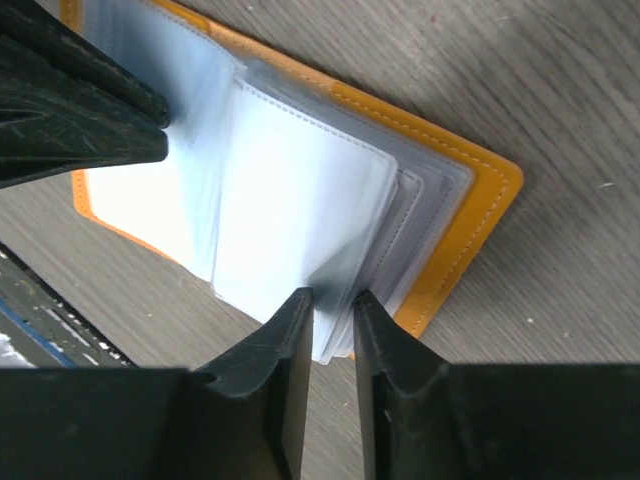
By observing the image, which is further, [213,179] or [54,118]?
[213,179]

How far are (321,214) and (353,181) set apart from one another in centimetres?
1.5

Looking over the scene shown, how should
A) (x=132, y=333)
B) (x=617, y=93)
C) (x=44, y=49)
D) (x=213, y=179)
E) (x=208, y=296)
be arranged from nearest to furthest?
(x=617, y=93) → (x=44, y=49) → (x=213, y=179) → (x=208, y=296) → (x=132, y=333)

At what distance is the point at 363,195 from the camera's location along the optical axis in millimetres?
117

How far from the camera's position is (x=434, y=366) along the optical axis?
3.11 inches

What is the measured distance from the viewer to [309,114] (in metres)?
0.116

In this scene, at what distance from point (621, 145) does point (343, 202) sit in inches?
2.80

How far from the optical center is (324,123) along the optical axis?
0.377 ft

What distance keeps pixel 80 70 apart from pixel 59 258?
15.5 centimetres

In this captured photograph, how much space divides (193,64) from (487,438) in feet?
0.451

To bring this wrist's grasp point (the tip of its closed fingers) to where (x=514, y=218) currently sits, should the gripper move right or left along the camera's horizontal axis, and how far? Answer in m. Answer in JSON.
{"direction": "right", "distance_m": 0.053}

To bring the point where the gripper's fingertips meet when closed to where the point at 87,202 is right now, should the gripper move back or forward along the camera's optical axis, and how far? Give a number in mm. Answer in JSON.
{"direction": "forward", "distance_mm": 51}

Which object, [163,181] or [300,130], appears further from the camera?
[163,181]

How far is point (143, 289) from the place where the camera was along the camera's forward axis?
227 mm

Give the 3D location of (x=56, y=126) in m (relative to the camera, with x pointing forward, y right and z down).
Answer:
(0.123, -0.073, -0.032)

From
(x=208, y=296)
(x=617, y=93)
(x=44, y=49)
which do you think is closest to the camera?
(x=617, y=93)

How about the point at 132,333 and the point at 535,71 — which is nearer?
the point at 535,71

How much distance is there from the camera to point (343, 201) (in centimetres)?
12.1

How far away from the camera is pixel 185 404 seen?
37 mm

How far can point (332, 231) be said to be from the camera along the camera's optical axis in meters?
0.127

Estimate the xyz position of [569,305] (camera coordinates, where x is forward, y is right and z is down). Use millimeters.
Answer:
(130, 78, 20)

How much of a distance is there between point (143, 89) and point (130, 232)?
0.077 metres

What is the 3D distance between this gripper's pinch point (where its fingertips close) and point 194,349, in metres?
0.121

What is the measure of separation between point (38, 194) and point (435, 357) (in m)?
0.218

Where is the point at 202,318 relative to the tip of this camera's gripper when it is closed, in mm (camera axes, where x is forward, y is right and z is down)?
(69, -62, 19)

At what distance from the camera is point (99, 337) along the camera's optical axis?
0.919 feet

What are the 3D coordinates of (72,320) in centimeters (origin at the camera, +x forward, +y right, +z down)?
(28.3, -15.8, 5.2)
